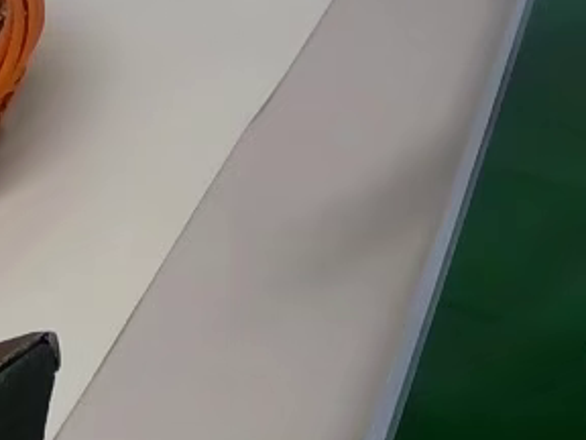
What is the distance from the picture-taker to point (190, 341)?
356 millimetres

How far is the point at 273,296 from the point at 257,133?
0.407 ft

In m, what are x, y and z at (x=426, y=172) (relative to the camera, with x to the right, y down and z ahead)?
(0.070, -0.024, 0.430)

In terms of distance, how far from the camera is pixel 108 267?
0.39 m

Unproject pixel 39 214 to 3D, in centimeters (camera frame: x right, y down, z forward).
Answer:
(-13.4, -0.3, 42.1)

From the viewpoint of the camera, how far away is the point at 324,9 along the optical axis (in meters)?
0.55

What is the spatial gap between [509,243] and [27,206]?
0.26 m

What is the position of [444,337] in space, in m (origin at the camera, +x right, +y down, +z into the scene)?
(0.051, 0.040, 0.273)

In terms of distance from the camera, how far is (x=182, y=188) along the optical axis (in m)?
0.43

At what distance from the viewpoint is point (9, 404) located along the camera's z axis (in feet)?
0.27

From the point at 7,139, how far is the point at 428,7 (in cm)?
28.3

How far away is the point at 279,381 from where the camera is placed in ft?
1.11

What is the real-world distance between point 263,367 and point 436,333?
0.10 metres

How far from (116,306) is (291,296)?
0.270 feet

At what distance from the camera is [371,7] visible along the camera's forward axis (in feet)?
1.81

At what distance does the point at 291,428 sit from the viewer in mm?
320

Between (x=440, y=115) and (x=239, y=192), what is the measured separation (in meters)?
0.13

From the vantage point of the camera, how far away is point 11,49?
400mm
